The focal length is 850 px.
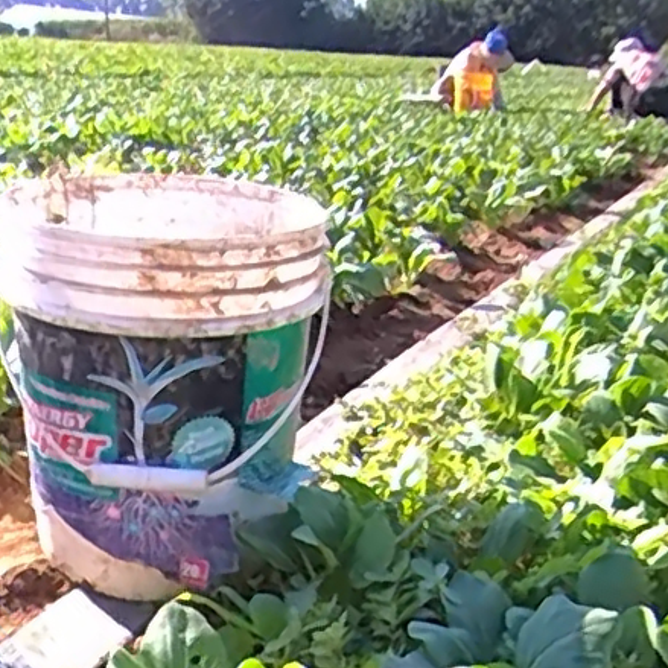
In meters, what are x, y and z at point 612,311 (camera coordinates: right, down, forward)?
(0.485, -0.039, 1.502)

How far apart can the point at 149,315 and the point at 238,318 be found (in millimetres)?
75

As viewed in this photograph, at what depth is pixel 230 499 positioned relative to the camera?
2.591 ft

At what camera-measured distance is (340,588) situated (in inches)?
28.49

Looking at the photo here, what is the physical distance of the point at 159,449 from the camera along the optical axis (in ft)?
2.473

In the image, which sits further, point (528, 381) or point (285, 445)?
point (528, 381)

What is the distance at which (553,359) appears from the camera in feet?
3.953

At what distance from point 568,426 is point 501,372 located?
8.67 inches

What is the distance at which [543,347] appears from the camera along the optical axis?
4.031 feet

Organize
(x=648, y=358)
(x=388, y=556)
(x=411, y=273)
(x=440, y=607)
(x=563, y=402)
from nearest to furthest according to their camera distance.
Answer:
(x=440, y=607)
(x=388, y=556)
(x=563, y=402)
(x=648, y=358)
(x=411, y=273)

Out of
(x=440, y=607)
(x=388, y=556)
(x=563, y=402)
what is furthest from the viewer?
(x=563, y=402)

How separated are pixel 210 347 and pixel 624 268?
3.751ft

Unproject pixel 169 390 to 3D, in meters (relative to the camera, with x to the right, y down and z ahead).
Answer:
(-0.144, 0.049, 0.736)

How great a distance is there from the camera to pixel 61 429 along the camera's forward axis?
2.518 ft

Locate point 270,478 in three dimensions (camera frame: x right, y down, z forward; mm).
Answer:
(-63, 143, 830)

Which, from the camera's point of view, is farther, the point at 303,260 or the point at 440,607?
the point at 303,260

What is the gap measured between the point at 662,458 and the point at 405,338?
0.779 meters

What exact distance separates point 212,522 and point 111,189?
39.9 centimetres

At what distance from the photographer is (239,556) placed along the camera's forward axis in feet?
2.530

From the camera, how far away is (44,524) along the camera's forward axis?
2.808 feet

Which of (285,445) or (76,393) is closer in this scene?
(76,393)

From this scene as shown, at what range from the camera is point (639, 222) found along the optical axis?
230.2 cm

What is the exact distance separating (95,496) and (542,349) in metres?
0.702
